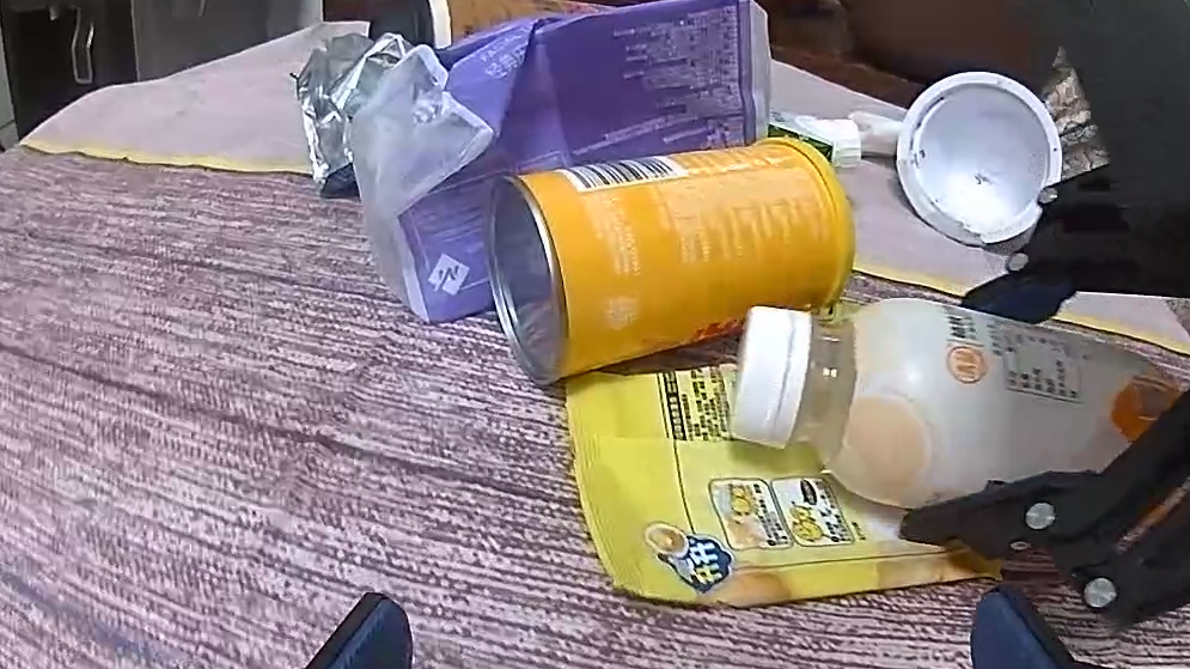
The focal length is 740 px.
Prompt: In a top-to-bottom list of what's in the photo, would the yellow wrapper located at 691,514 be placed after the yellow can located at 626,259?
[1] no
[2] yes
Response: [2]

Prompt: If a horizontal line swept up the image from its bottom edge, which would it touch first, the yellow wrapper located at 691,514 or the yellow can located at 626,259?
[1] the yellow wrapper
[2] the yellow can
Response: [1]

